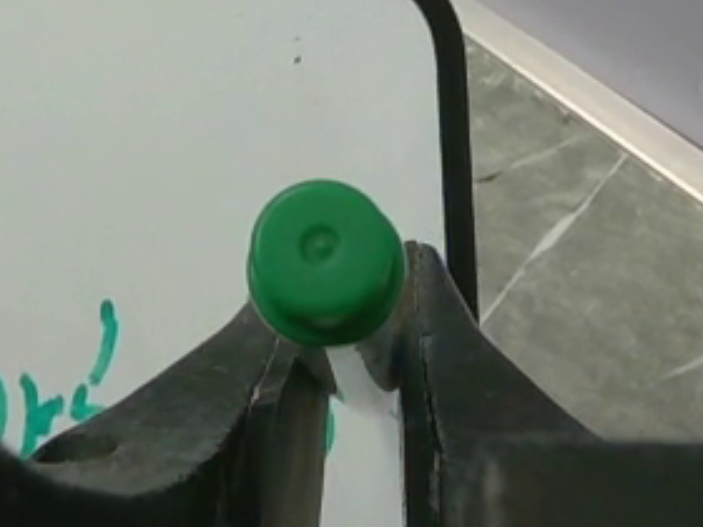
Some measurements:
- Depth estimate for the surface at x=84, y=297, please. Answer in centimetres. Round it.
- 19 cm
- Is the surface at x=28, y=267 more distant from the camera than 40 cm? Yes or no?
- No
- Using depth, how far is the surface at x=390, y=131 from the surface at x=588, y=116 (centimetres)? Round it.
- 24 cm
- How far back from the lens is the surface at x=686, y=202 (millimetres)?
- 367 mm
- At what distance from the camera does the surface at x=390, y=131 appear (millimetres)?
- 181 mm
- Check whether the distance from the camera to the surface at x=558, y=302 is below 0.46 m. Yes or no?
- Yes
